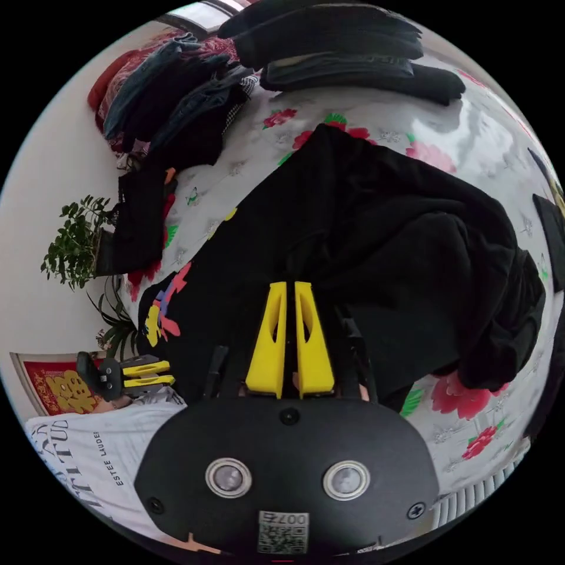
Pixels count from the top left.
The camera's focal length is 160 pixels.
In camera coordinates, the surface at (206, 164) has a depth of 40 centimetres.
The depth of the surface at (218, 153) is 37 centimetres.
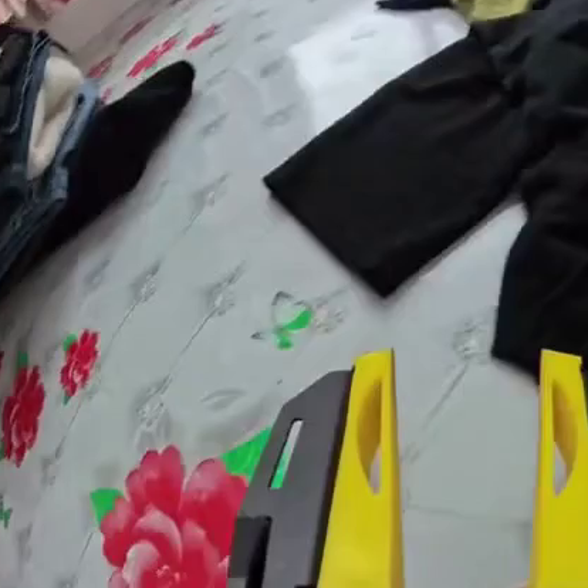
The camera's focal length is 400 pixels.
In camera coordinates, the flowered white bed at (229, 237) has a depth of 45 centimetres.
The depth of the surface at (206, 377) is 38 centimetres.
